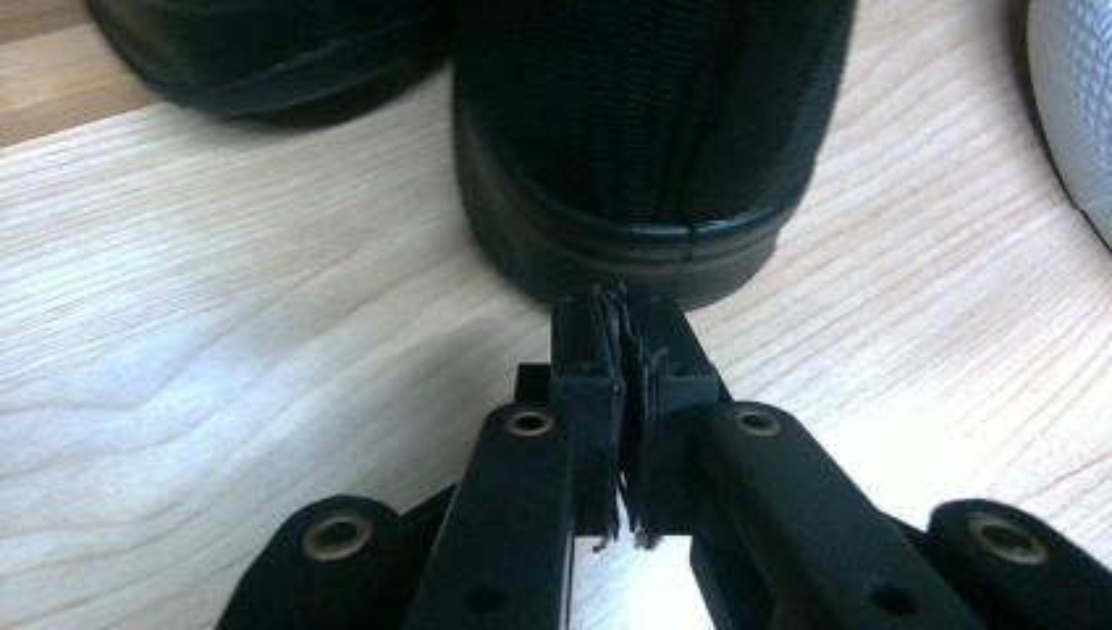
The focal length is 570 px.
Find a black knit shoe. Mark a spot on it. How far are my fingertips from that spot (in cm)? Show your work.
Where the fingertips would meet: at (607, 348), depth ≈ 11.2 cm
Black knit shoe: at (234, 56), depth ≈ 11.7 cm
Ahead = object depth − fingertip depth = 11.7 − 11.2 = 0.5 cm
Right of the fingertips ≈ -7.7 cm
Down from the fingertips ≈ -6.0 cm
Total distance = √(ahead² + right² + down²) = √(0.5² + (-7.7)² + (-6.0)²) = 9.8 cm
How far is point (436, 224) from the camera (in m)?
0.150
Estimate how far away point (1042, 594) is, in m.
0.051
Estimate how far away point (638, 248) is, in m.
0.108
